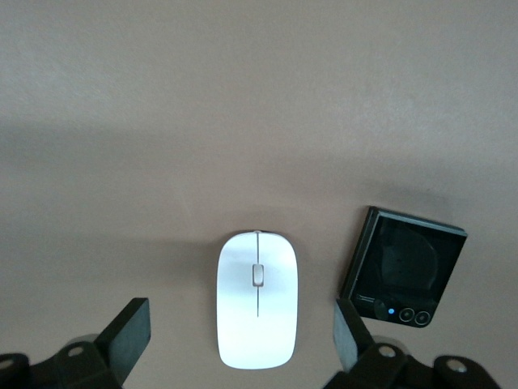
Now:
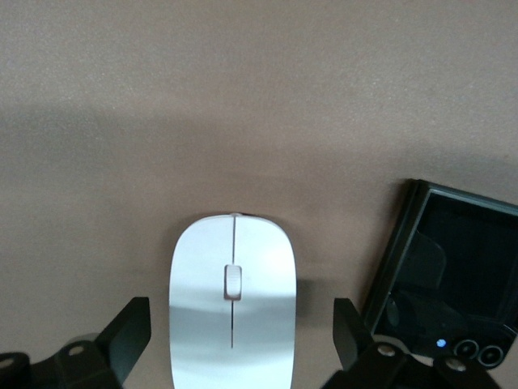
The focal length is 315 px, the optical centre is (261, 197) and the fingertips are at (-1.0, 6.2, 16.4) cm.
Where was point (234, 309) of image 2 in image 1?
[259, 292]
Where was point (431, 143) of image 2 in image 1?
[381, 183]
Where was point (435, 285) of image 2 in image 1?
[385, 273]
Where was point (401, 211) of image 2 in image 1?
[363, 227]
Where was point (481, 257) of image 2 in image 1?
[414, 255]
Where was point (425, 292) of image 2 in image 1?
[379, 277]
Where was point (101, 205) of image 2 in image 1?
[166, 226]
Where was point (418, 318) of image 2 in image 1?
[375, 294]
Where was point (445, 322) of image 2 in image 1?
[393, 297]
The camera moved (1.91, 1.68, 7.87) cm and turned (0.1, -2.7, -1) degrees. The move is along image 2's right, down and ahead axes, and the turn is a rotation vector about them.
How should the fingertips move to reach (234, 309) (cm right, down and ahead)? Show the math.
In image 1: (259, 292)
Lens distortion: small
Corrected for the turn = (259, 292) rotated by (-0.1, 2.7, 1) degrees = (272, 293)
Shift in x = 272 - 234 = 38 px
Pixels from centre = 272 - 261 = 11 px
Depth = (focal length × move right - pixels from centre × move ahead) / shift = (315 × 1.91 - 11 × 7.87) / 38 = (601.65 - 86.57) / 38 = 515.08 / 38 = 13.6 cm
Right of the camera = (x - centre x) × depth / focal length = (234 - 261) × 13.6 / 315 = -1.2 cm
Down from the camera = (y - centre y) × depth / focal length = (309 - 197) × 13.6 / 315 = 4.8 cm
Offset = (right, down, depth) - fingertips = (-1.2, 4.8, 13.6) - (-1.0, 6.2, 16.4) = (-0.2, -1.4, -2.8) cm
Between the fingers? maybe
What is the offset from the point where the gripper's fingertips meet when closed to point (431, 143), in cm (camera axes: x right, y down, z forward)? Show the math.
In image 1: (381, 183)
Lens distortion: small
Corrected for the turn = (381, 183) rotated by (-0.1, 2.7, 1) degrees = (399, 186)
Shift in y = 186 - 143 = 43 px
Pixels from centre = 186 - 197 = -11 px
Depth = (focal length × move down - pixels from centre × move ahead) / shift = (315 × 1.68 - (-11) × 7.87) / 43 = (529.2 - (-86.57)) / 43 = 615.77 / 43 = 14.3 cm
Right of the camera = (x - centre x) × depth / focal length = (431 - 261) × 14.3 / 315 = 7.7 cm
Down from the camera = (y - centre y) × depth / focal length = (143 - 197) × 14.3 / 315 = -2.5 cm
Offset = (right, down, depth) - fingertips = (7.7, -2.5, 14.3) - (-1.0, 6.2, 16.4) = (8.7, -8.7, -2.1) cm
Between the fingers? no
